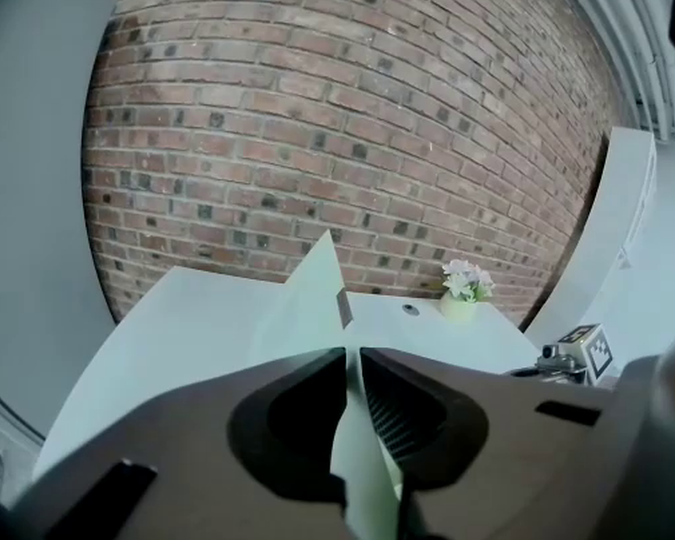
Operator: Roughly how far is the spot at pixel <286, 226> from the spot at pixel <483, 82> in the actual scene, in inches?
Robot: 29.0
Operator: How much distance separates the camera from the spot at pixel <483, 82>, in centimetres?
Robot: 35.2
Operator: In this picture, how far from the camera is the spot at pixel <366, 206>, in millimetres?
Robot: 531
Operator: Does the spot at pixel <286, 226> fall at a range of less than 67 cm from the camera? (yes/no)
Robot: Yes.
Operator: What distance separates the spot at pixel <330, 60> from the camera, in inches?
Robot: 12.9
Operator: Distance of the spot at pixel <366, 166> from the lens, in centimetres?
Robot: 47.5
